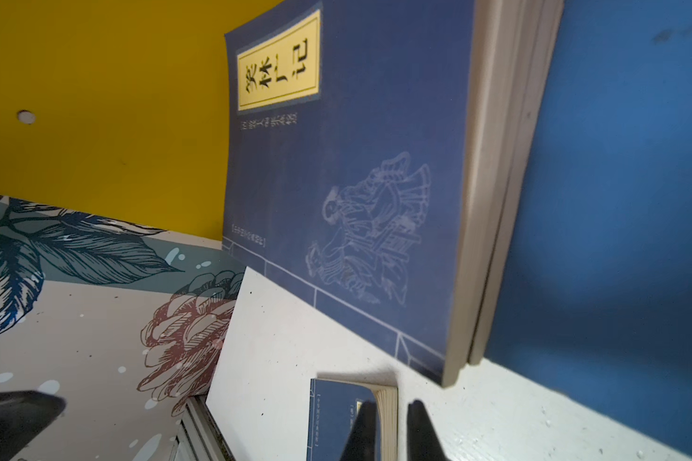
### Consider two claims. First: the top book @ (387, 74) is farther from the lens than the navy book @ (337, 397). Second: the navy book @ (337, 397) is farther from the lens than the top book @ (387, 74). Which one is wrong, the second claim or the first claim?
The first claim.

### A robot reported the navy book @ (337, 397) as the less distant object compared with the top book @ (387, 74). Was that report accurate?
No.

